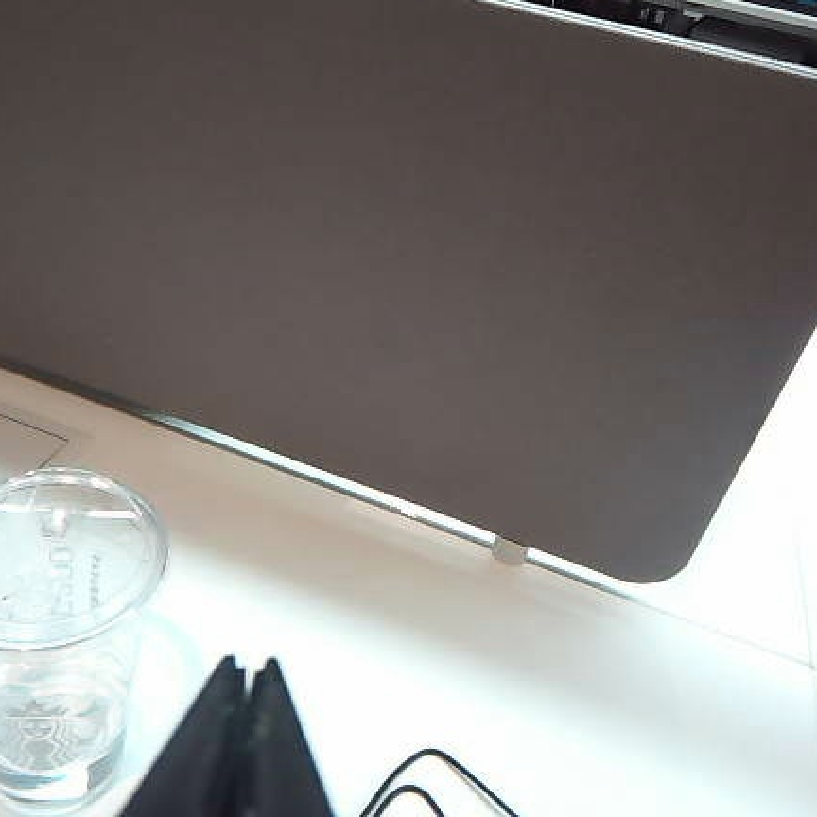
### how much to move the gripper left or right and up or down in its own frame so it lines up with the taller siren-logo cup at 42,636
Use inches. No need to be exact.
left 4 in and down 7 in

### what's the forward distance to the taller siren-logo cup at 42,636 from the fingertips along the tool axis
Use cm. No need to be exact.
about 15 cm

